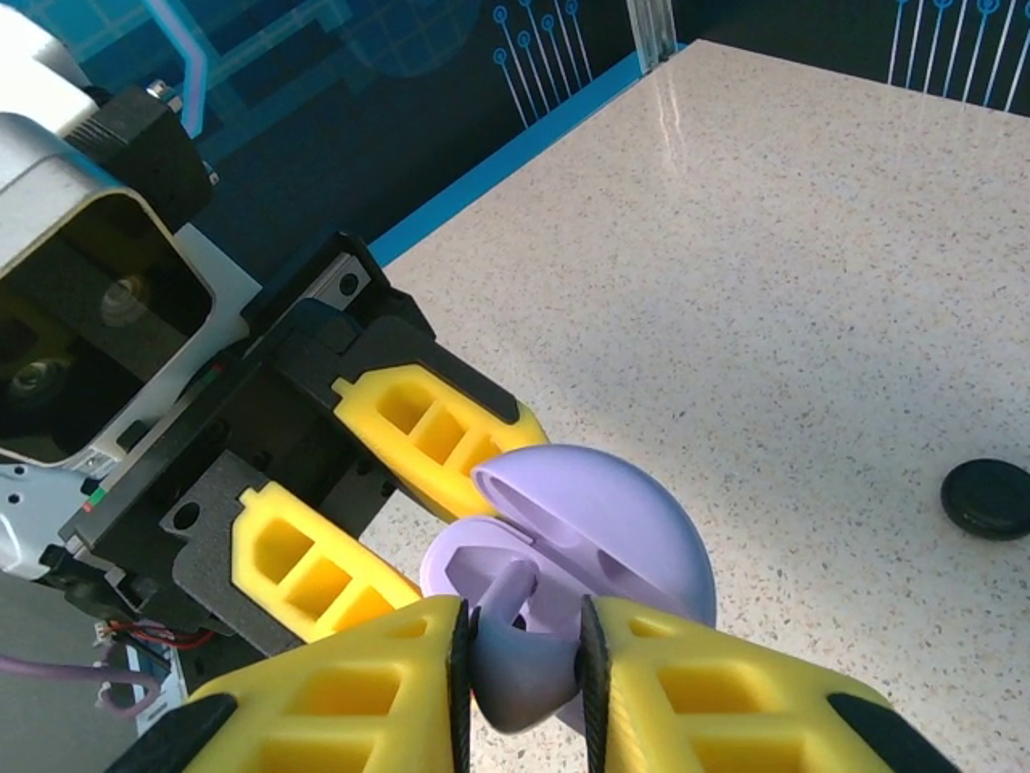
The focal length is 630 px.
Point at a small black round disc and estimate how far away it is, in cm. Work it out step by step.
Pixel: (985, 495)
Opposite edges: (985, 459), (985, 537)
Apparent size = 537 − 459 = 78 px
True size ≈ 4.6 cm
Distance = focal length × true size ÷ apparent size = 630 × 4.6 ÷ 78 = 37.2 cm
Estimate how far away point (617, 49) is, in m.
0.827
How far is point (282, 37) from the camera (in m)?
0.615
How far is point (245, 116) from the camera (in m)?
0.635
